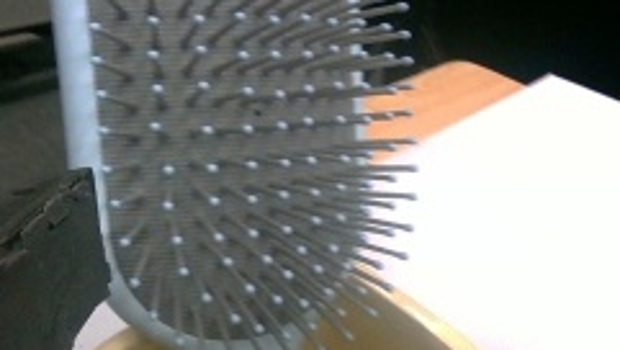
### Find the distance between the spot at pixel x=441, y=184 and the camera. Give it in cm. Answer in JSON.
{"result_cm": 37.0}

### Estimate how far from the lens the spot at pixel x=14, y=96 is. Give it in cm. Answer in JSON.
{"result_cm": 165.7}

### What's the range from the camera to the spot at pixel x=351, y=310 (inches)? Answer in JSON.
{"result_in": 6.3}

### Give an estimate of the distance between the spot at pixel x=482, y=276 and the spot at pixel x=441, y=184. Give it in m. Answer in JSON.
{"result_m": 0.083}

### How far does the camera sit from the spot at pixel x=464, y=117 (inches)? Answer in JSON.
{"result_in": 18.9}

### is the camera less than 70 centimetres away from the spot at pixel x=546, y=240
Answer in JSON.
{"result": true}

